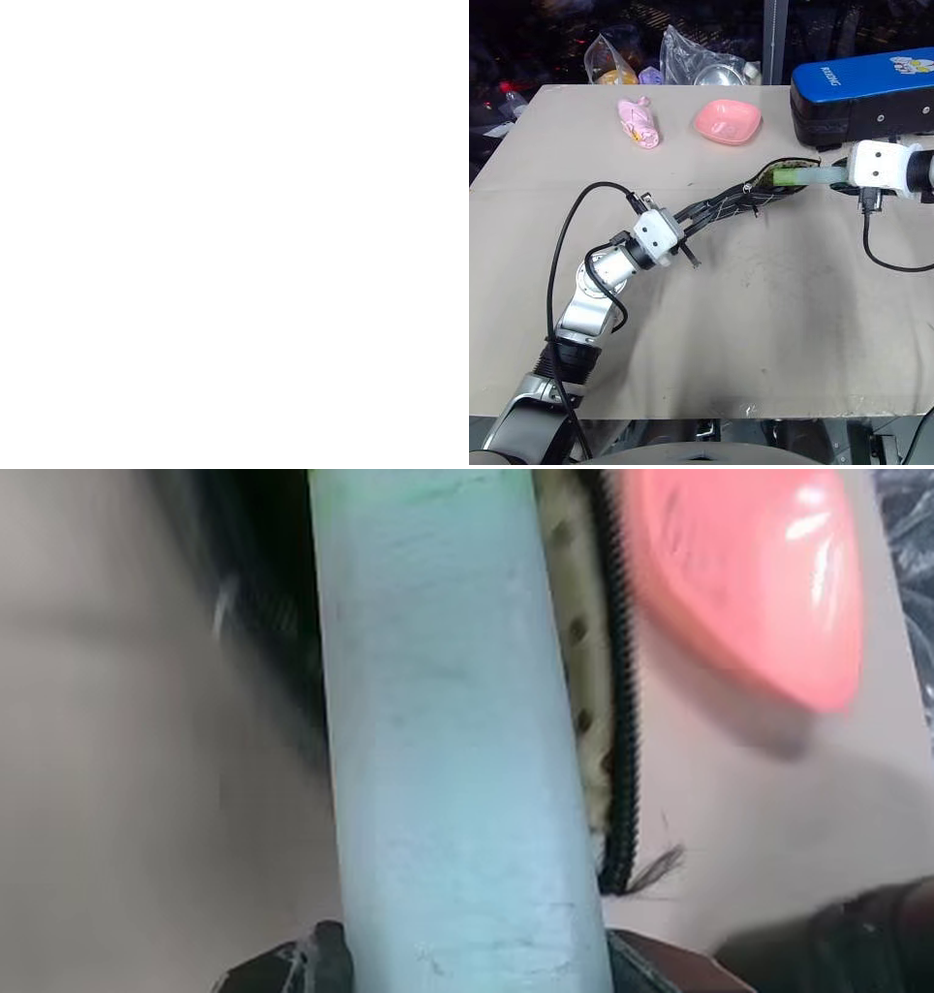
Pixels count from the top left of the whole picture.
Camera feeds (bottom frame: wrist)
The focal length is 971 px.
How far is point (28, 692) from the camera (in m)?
0.21
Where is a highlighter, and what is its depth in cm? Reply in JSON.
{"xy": [454, 743], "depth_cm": 9.2}
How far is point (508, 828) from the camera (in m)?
0.09
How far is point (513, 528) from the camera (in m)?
0.10
